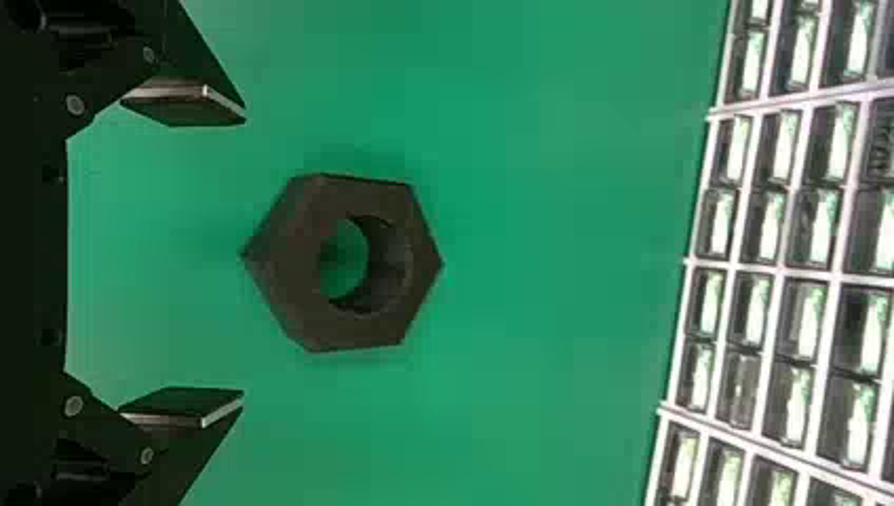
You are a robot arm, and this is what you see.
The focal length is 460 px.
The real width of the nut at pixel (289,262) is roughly 98mm.
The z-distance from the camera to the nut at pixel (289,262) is 205mm.
